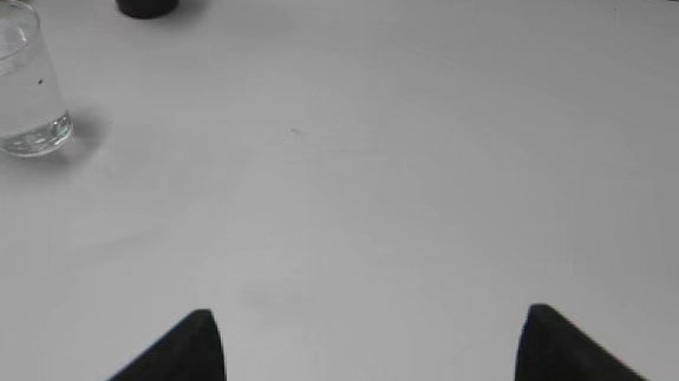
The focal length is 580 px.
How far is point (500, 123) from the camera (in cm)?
49.0
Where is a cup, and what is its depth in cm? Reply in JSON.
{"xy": [36, 120], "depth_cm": 41.7}
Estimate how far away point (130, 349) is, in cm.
35.1
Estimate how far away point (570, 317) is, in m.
0.38
